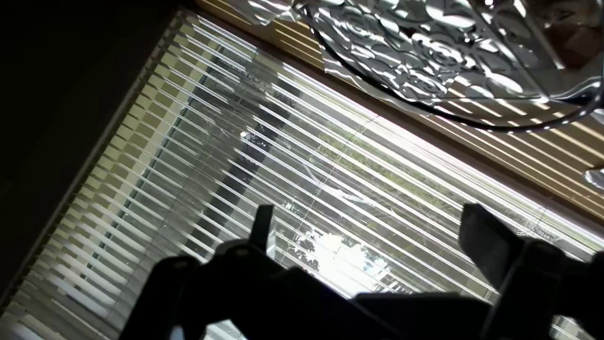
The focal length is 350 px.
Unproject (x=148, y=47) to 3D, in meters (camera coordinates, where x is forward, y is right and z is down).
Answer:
(0.651, -0.292, -0.234)

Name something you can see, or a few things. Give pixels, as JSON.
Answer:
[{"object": "thin black coiled cable", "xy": [512, 128]}]

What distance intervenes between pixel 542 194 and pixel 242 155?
19.41 inches

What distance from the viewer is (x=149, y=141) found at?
65.2 cm

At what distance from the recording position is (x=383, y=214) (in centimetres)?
58.4

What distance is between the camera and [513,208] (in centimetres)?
55.4

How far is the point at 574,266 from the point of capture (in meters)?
0.114

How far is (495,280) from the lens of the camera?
0.133 m

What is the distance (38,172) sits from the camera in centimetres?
65.6

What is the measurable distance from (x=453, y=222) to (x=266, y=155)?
0.337 meters

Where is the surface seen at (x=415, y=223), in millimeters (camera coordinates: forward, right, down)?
(576, 185, 86)

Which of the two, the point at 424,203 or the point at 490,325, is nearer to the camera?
the point at 490,325

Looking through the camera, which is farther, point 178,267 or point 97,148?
point 97,148

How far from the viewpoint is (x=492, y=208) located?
55.9cm

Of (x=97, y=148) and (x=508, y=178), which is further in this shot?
(x=97, y=148)

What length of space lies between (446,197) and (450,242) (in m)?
0.073

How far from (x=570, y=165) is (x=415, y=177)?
21.8cm

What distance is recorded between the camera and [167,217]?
65.0 cm
